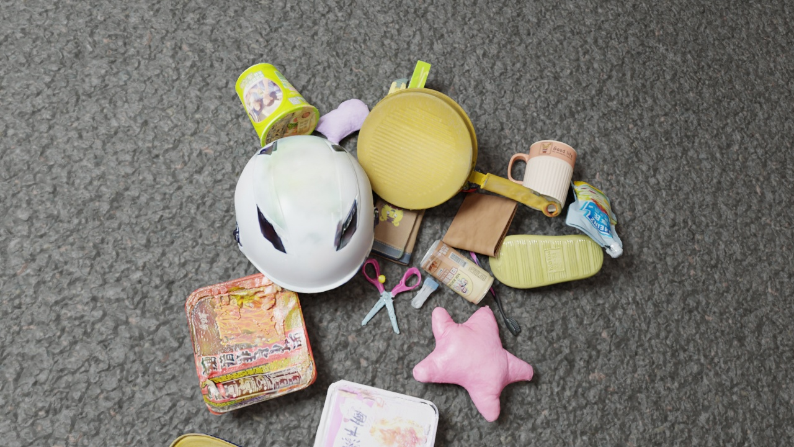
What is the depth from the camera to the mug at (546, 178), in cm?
103.3
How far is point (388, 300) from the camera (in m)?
0.939
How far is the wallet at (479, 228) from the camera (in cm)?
98.4
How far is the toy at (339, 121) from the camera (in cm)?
101.3
